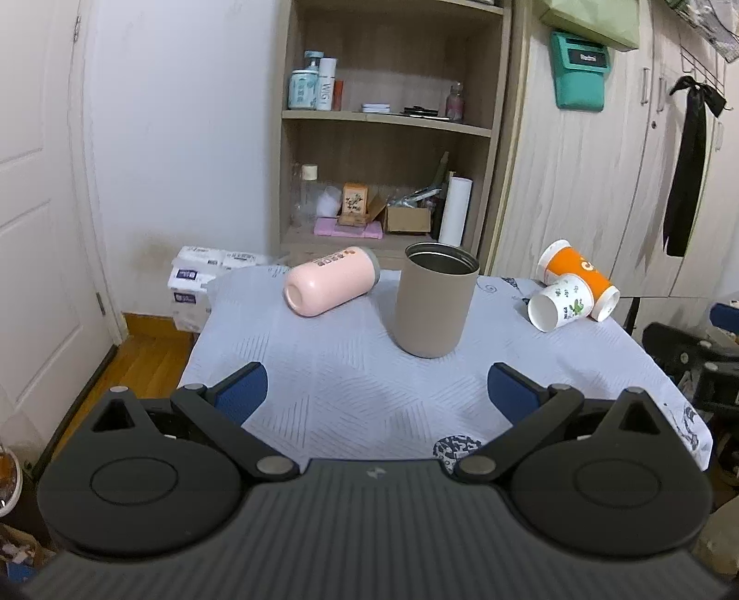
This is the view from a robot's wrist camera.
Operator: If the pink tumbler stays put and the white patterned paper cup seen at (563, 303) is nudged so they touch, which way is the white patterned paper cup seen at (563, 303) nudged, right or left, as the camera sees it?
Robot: Left
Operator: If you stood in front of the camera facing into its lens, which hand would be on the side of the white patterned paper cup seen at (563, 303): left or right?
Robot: Left
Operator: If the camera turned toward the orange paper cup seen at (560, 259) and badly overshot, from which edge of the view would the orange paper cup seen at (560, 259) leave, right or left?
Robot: Left
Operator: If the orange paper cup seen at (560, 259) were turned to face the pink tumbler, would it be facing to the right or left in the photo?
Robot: Left
